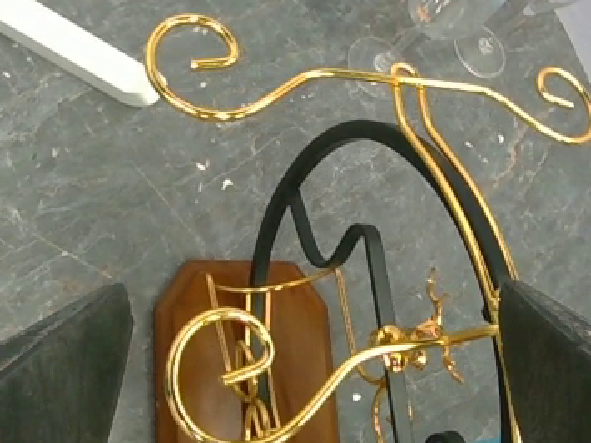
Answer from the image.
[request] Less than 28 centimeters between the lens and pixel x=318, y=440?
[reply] no
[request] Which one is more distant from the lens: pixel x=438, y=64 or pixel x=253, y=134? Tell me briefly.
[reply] Pixel x=438, y=64 is the more distant one.
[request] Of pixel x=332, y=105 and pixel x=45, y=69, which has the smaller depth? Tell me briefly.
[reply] Pixel x=45, y=69 is closer.
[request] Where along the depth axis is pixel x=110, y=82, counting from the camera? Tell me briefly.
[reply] 49.8 centimeters, roughly.
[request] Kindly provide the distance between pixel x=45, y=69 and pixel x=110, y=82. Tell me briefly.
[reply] Straight line: 5.1 centimeters.
